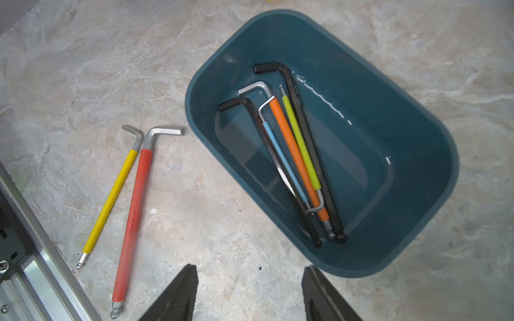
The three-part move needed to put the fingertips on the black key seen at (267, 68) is 2.1 centimetres to the right, 9.2 centimetres up and 21.5 centimetres forward.
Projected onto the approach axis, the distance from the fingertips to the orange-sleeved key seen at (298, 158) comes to 14.4 centimetres.
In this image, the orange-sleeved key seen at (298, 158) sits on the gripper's right.
